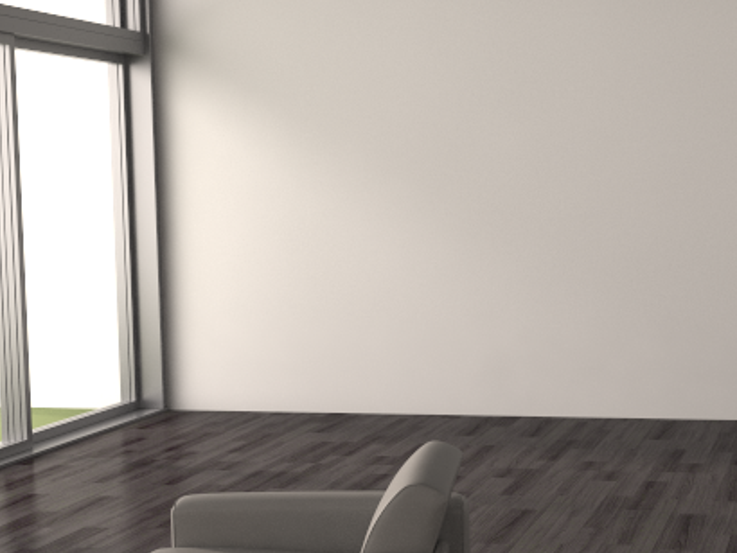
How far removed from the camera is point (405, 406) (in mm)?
9754

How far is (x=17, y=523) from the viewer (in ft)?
22.5

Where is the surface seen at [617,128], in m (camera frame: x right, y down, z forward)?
(1.46, -0.87, 9.27)

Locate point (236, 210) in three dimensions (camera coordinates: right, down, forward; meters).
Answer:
(-0.81, -0.40, 9.99)

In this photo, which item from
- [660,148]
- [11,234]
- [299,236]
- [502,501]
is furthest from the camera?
[299,236]

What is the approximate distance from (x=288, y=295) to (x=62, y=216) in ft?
5.21

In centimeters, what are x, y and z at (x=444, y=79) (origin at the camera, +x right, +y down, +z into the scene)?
(46, -117, 955)

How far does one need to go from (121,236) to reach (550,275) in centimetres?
270

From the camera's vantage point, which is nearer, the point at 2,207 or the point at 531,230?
the point at 2,207

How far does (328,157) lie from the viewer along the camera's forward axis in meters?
9.79

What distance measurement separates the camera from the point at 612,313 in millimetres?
9340

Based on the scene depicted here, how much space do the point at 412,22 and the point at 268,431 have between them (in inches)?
102

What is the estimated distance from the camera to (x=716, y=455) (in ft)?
26.3

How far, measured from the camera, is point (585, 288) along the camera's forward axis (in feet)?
30.8

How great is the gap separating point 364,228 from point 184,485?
8.67ft

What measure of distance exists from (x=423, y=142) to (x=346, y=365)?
57.1 inches

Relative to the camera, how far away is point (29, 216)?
1040 cm

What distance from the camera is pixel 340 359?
985 cm

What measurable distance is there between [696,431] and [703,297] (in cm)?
86

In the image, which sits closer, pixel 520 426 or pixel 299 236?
pixel 520 426

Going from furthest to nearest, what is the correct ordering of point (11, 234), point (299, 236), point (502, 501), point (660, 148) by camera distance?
point (299, 236), point (660, 148), point (11, 234), point (502, 501)

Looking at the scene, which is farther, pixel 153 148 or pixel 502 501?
pixel 153 148

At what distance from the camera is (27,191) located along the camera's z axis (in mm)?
10388
